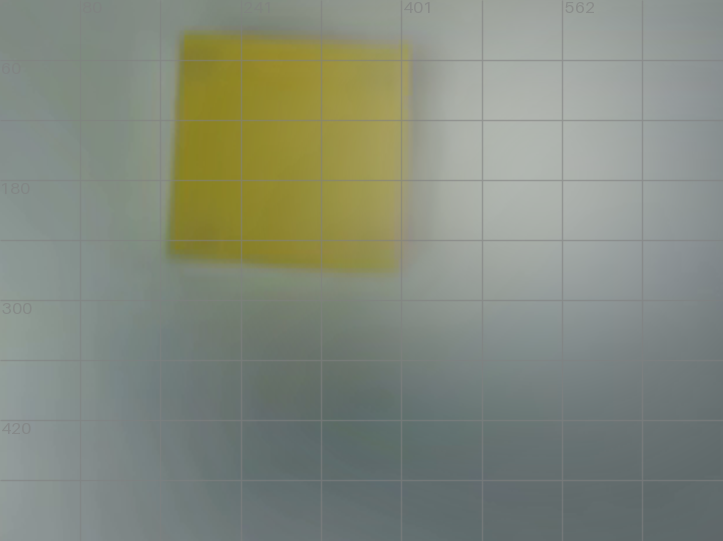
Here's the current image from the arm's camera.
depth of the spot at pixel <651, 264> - 292 millimetres
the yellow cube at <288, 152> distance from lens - 244 millimetres
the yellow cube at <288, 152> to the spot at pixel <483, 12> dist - 67 millimetres
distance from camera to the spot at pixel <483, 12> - 289 millimetres
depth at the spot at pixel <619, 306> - 291 millimetres
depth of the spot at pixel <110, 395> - 278 millimetres
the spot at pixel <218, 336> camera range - 281 millimetres
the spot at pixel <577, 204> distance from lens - 291 millimetres
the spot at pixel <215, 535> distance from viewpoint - 280 millimetres
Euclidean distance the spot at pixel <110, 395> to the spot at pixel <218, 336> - 24 millimetres
